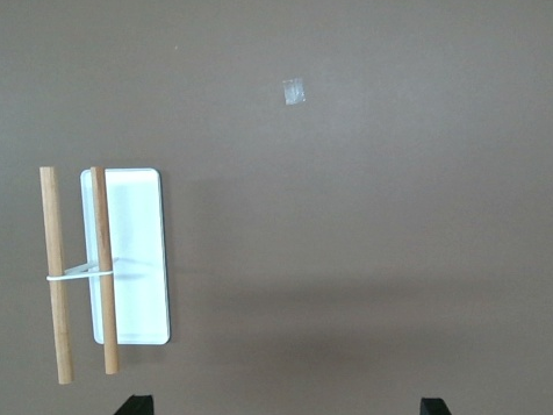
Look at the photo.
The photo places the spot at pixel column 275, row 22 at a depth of 579 mm.
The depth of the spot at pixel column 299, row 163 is 585 mm.
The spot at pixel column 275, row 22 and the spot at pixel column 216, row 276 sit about 335 mm from each other.
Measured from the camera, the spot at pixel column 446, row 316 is 566 mm away.
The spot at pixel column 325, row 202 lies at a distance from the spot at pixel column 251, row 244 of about 113 mm.
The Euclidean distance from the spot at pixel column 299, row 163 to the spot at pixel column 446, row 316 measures 279 mm.
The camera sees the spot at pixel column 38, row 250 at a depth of 650 mm.
